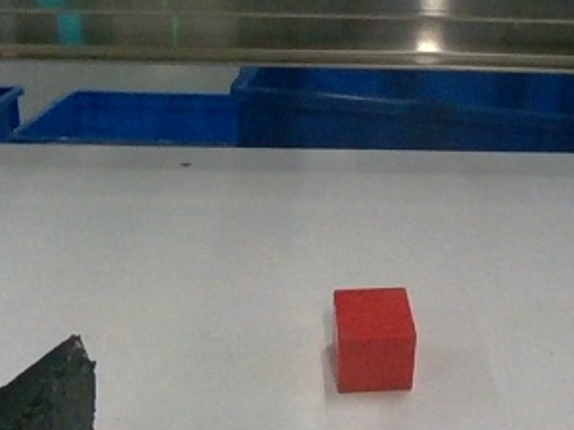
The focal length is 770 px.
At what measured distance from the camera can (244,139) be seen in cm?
87.5

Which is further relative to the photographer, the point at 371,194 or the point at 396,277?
the point at 371,194

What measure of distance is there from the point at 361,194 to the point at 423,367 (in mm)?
170

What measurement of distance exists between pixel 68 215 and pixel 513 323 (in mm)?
287

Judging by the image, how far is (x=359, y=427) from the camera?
34.8cm

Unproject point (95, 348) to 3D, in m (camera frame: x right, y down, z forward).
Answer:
(-0.097, 0.068, 0.399)

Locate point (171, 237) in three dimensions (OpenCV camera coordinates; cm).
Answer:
(-7.0, 1.4, 48.2)

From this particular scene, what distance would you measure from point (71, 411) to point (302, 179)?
453 mm

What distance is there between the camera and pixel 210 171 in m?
0.550

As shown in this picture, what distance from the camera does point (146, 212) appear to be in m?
0.507

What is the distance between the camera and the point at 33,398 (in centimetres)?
8.9

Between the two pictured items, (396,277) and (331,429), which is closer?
(331,429)

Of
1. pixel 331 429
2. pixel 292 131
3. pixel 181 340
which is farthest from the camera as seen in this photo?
pixel 292 131

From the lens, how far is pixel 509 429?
344mm

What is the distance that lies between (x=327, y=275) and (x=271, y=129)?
439mm

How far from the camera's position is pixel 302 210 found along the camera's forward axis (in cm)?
50.5

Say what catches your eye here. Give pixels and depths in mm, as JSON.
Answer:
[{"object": "magnetic block", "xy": [371, 338], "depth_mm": 348}]

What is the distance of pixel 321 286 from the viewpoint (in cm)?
43.5
